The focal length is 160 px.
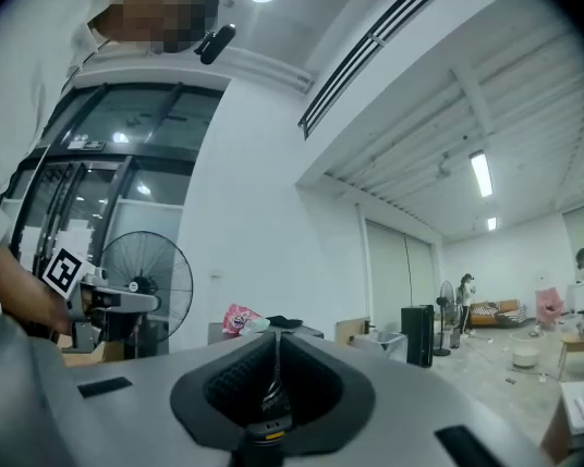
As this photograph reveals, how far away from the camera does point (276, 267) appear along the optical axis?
1686mm

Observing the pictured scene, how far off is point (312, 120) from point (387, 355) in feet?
10.418

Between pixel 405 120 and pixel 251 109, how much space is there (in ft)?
6.984

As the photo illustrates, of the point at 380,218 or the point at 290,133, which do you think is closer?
the point at 290,133

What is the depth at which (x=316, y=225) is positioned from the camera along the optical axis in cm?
211.2

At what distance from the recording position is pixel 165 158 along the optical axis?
5.569 ft

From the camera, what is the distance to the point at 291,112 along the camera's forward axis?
2.686 metres

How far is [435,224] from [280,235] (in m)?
4.535

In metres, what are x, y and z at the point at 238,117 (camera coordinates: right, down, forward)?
(-0.747, -1.701, 2.096)

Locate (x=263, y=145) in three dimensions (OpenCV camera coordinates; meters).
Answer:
(-0.378, -1.207, 2.123)

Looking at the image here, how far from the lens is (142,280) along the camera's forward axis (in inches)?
33.84

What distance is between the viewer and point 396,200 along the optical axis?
9.587ft

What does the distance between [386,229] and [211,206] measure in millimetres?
3362

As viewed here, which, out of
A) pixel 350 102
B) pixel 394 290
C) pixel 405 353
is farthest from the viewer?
pixel 394 290

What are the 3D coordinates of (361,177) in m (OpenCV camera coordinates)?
(1.033, -0.840, 2.370)

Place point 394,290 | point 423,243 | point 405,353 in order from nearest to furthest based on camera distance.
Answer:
point 405,353
point 394,290
point 423,243

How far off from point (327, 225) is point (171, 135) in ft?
8.881

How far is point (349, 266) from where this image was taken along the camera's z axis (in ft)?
7.192

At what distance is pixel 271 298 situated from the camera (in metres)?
1.559

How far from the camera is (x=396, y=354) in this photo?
4.620ft

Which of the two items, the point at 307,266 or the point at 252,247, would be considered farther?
the point at 307,266

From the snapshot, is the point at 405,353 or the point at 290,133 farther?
the point at 290,133

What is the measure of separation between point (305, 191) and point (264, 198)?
62.6 centimetres
